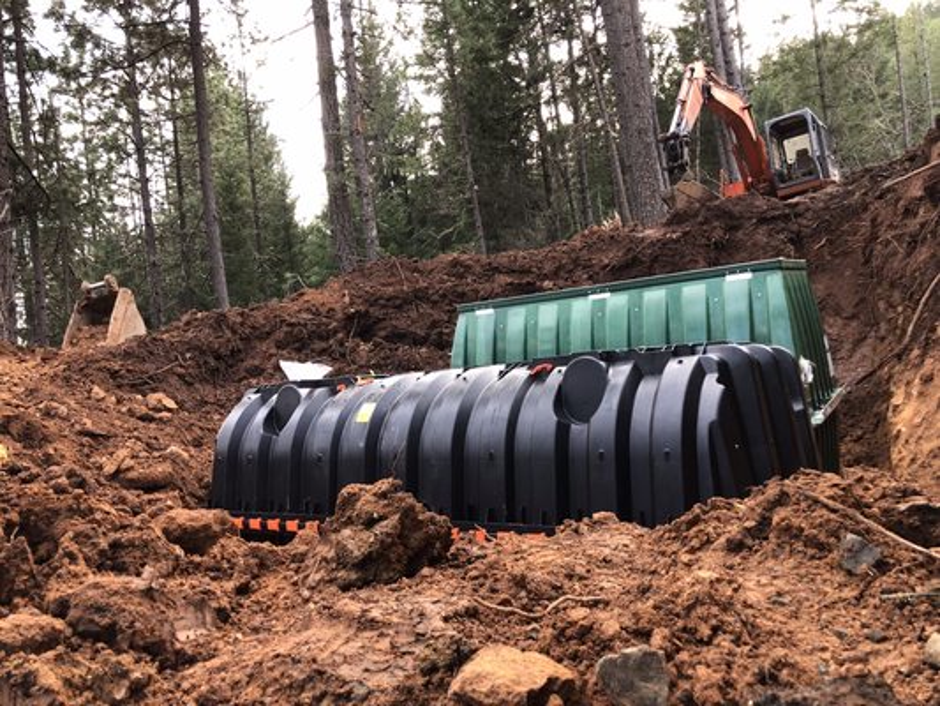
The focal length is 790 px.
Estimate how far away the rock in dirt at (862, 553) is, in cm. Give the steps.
Endpoints: (838, 553), (881, 553)
Actual size ~ 13.8 cm
Size in the image = 881 - 838 = 43 px
Depth = focal length * actual size / size in the image = 790 * 13.8 / 43 = 253.5 cm
